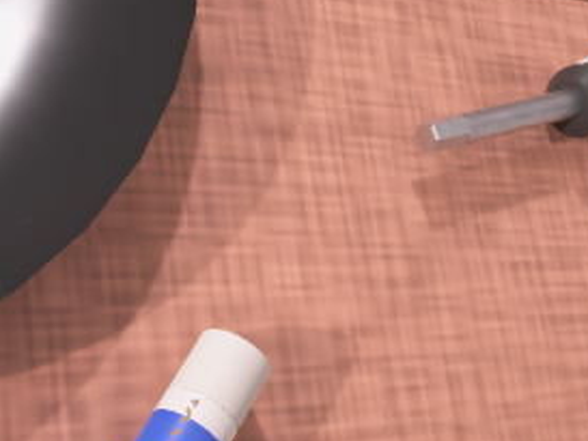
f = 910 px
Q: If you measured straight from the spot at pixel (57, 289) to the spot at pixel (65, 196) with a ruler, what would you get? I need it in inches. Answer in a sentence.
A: From the spot at pixel (57, 289) to the spot at pixel (65, 196) it is 0.8 inches.
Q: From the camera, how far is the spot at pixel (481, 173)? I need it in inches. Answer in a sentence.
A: The spot at pixel (481, 173) is at a depth of 9.0 inches.
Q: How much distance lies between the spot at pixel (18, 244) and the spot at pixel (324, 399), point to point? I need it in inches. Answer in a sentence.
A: A string stretched from the spot at pixel (18, 244) to the spot at pixel (324, 399) would measure 2.9 inches.
